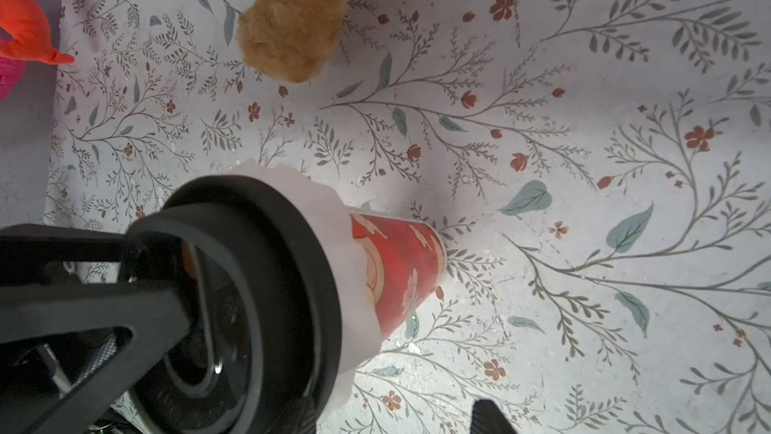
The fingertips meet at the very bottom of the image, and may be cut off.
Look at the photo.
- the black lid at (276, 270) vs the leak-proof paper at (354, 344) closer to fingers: leak-proof paper
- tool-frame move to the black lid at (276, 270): 0.034 m left, then 0.033 m up, then 0.020 m forward
